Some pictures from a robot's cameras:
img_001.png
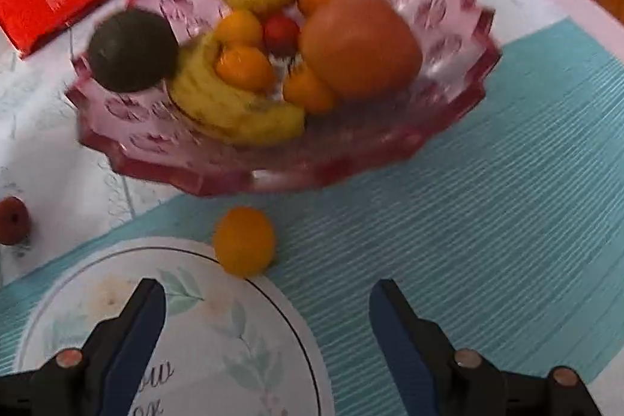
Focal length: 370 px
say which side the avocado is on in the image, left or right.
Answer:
left
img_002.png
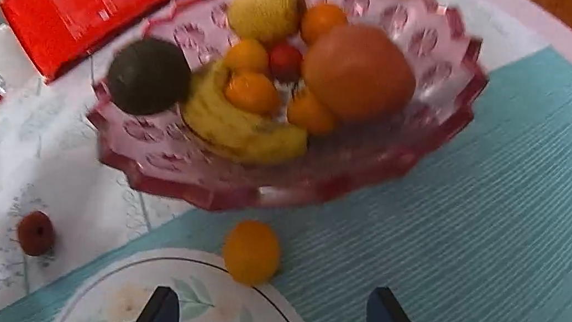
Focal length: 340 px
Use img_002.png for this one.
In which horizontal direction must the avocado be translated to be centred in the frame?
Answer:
right
